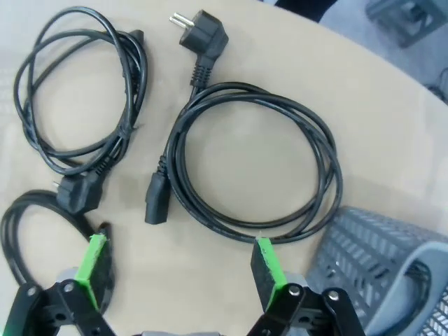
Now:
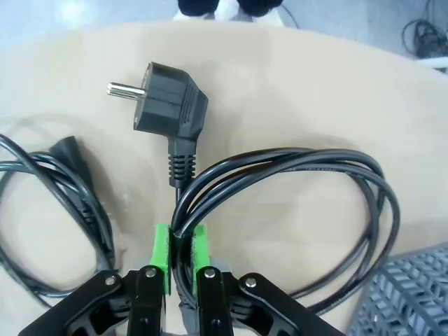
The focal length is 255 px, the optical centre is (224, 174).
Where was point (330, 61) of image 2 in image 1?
[318, 39]
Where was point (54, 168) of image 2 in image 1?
[122, 45]
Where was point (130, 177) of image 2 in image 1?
[168, 71]
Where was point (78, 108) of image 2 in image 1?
[150, 20]
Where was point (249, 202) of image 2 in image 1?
[243, 111]
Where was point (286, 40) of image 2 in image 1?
[293, 21]
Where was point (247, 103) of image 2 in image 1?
[259, 47]
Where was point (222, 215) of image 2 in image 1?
[222, 115]
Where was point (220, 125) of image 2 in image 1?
[238, 55]
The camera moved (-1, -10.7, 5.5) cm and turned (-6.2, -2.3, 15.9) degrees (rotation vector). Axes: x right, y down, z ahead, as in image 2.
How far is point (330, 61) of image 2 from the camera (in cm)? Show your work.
Same point in image 1: (318, 39)
Lens distortion: too large to triangulate
Depth by eye ≈ 14.6 cm
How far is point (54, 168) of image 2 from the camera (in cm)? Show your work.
Same point in image 1: (122, 45)
Lens distortion: too large to triangulate
Depth by eye ≈ 13.7 cm
